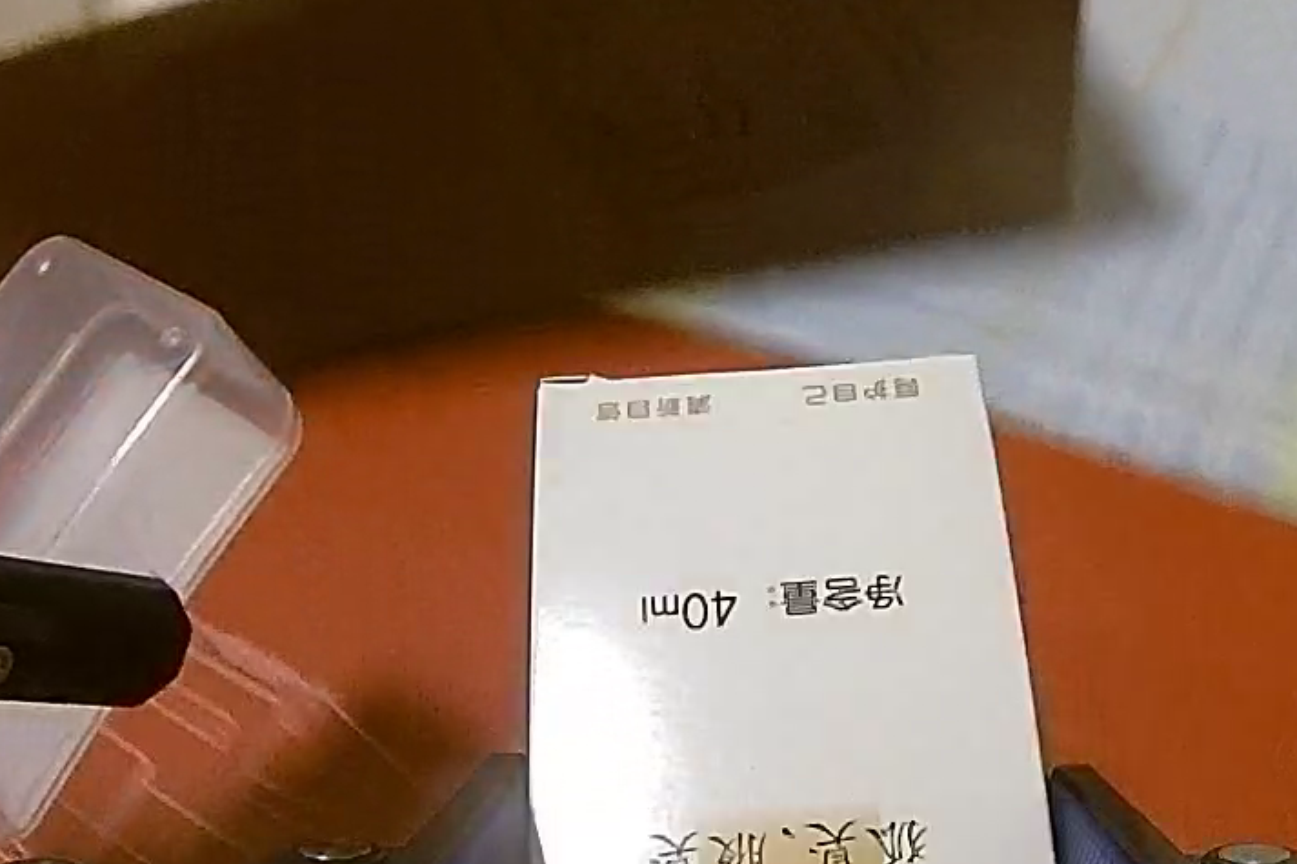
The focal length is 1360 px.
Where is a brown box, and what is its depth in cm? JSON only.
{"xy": [468, 117], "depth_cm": 30.4}
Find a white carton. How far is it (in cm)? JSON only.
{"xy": [795, 753], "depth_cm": 13.3}
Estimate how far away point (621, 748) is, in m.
0.13
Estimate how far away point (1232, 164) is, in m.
0.38
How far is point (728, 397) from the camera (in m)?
0.16
